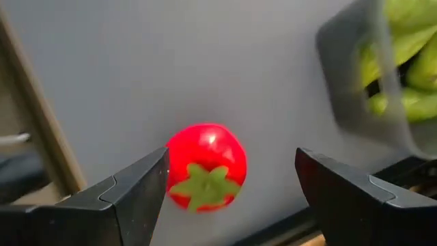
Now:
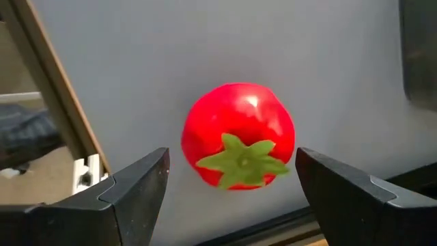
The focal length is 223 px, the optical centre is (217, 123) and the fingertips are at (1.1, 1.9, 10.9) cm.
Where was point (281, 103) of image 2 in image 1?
[235, 137]
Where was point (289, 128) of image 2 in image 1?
[241, 157]
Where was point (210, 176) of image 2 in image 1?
[182, 200]
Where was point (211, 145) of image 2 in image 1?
[180, 173]
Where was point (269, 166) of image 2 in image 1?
[227, 188]
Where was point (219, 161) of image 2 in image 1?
[187, 186]
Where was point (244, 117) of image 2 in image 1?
[205, 149]
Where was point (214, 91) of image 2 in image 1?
[184, 131]
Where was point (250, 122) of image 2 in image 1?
[209, 153]
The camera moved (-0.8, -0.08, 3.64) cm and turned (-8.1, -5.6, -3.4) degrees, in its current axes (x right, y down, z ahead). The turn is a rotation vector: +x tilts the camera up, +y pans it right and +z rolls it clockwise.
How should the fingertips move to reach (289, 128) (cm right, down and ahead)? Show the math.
Same point in image 1: (241, 157)
Lens distortion: small
With the camera's turn undone = (241, 157) rotated by (8.1, 5.6, 3.4) degrees = (262, 127)
Shift in x = 262 - 289 = -27 px
Pixels from centre = 262 - 217 = 45 px
Depth = (focal length * move right - pixels from centre * move ahead) / shift = (223 * (-0.8) - 45 * 3.64) / (-27) = (-178.4 - 163.8) / (-27) = -342.2 / (-27) = 12.7 cm
Right of the camera = (x - centre x) * depth / focal length = (289 - 217) * 12.7 / 223 = 4.1 cm
Down from the camera = (y - centre y) * depth / focal length = (128 - 123) * 12.7 / 223 = 0.3 cm
Offset = (right, down, depth) - fingertips = (4.1, 0.3, 12.7) - (1.1, 1.9, 10.9) = (3.0, -1.6, 1.8) cm
Would closing now pinch that exact spot? no
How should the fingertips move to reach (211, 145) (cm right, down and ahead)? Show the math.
Same point in image 1: (180, 173)
Lens distortion: small
With the camera's turn undone = (180, 173) rotated by (8.1, 5.6, 3.4) degrees = (201, 139)
Shift in x = 201 - 211 = -10 px
Pixels from centre = 201 - 217 = -16 px
Depth = (focal length * move right - pixels from centre * move ahead) / shift = (223 * (-0.8) - (-16) * 3.64) / (-10) = (-178.4 - (-58.24)) / (-10) = -120.16 / (-10) = 12.0 cm
Right of the camera = (x - centre x) * depth / focal length = (211 - 217) * 12.0 / 223 = -0.3 cm
Down from the camera = (y - centre y) * depth / focal length = (145 - 123) * 12.0 / 223 = 1.2 cm
Offset = (right, down, depth) - fingertips = (-0.3, 1.2, 12.0) - (1.1, 1.9, 10.9) = (-1.4, -0.7, 1.1) cm
Would closing now pinch that exact spot? maybe
